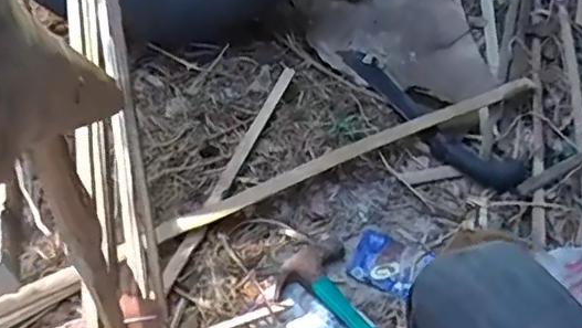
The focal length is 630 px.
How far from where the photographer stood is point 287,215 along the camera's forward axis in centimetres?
86.4

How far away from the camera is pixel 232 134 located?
94.7cm

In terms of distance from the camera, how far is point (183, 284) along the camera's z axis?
2.575 feet

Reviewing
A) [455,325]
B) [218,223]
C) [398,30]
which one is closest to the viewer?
[455,325]

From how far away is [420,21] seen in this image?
3.534 feet

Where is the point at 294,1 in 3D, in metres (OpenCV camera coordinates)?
(0.006, -0.301, 1.162)

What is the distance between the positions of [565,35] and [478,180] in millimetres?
325

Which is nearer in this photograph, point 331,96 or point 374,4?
point 331,96

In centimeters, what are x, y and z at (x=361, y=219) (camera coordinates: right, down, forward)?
(9.8, 7.6, 86.9)

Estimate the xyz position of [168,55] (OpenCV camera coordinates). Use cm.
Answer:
(-20.3, -17.9, 103.9)

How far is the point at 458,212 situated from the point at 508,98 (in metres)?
0.223

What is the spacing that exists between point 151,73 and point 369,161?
15.28 inches

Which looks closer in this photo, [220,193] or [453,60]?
[220,193]

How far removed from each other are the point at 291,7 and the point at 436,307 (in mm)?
821

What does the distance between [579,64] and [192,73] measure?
625 mm

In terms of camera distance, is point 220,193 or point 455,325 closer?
point 455,325

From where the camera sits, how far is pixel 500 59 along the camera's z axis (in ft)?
3.385

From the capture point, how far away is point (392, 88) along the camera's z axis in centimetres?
101.1

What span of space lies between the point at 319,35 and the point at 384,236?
0.430m

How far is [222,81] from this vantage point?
3.374 feet

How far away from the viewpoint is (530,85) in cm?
96.4

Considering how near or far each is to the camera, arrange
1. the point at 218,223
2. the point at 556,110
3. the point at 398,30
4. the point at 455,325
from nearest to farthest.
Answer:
the point at 455,325 → the point at 218,223 → the point at 556,110 → the point at 398,30

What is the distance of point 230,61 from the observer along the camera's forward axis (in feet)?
3.455
